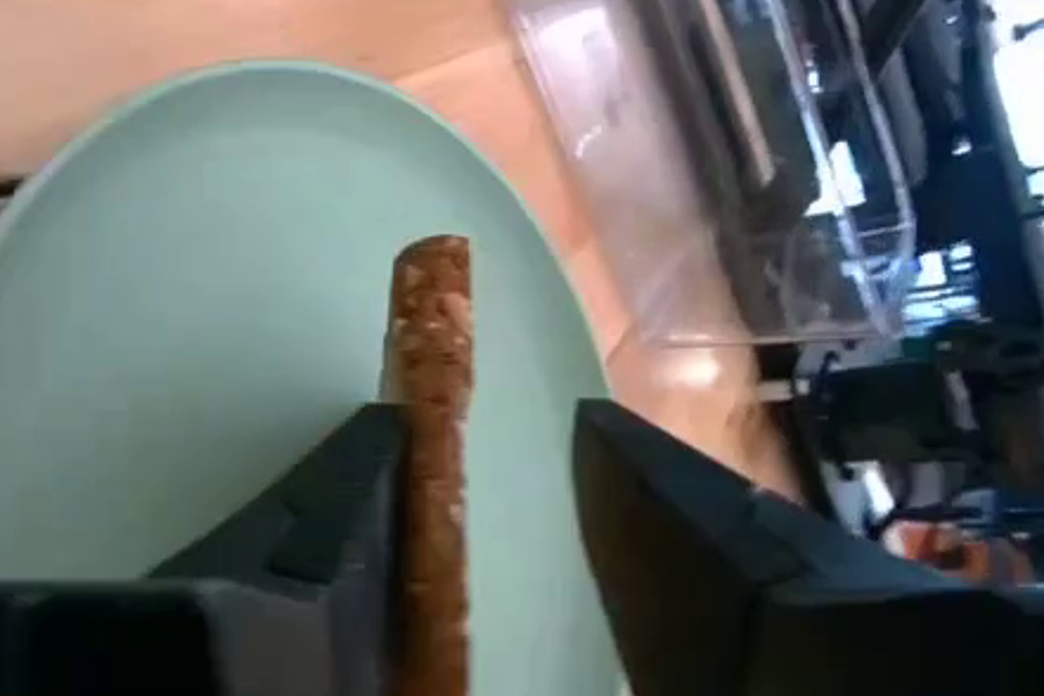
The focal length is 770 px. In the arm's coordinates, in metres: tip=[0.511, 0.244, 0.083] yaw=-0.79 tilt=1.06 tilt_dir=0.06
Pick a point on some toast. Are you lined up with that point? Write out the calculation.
Toast: pixel (432, 370)
Spot straight below the gripper: (197, 463)
Error right in the image: about -0.015 m, after correcting for the viewing angle (in raw pixels, the point is right of the landing spot)
Error up in the image: about 0.003 m
Image right, in the arm's axes = (cos(yaw), sin(yaw)) = (cos(-0.79), sin(-0.79)) = (0.704, -0.710)
Image up, in the arm's axes = (-sin(yaw), cos(yaw)) = (0.710, 0.704)
Move = error right * image right + error up * image up = -0.015 * (0.704, -0.710) + 0.003 * (0.710, 0.704) = (-0.008, 0.013) m
New position = tip + move = (0.511, 0.244) + (-0.008, 0.013) = (0.503, 0.257) m
Length of the move = sqrt((-0.008)^2 + 0.013^2) = 0.015 m
Lined up (within 0.02 m)? 0.015 < 0.02, so yes
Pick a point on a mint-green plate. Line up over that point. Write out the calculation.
Mint-green plate: pixel (147, 285)
Spot straight below the gripper: (197, 463)
Error right in the image: about -0.017 m
Error up in the image: about 0.032 m
Image right, in the arm's axes = (cos(yaw), sin(yaw)) = (cos(-0.79), sin(-0.79)) = (0.704, -0.710)
Image up, in the arm's axes = (-sin(yaw), cos(yaw)) = (0.710, 0.704)
Move = error right * image right + error up * image up = -0.017 * (0.704, -0.710) + 0.032 * (0.710, 0.704) = (0.011, 0.035) m
New position = tip + move = (0.511, 0.244) + (0.011, 0.035) = (0.522, 0.279) m
Length of the move = sqrt(0.011^2 + 0.035^2) = 0.037 m
Lined up before moving (within 0.02 m)? 0.037 >= 0.02, so no
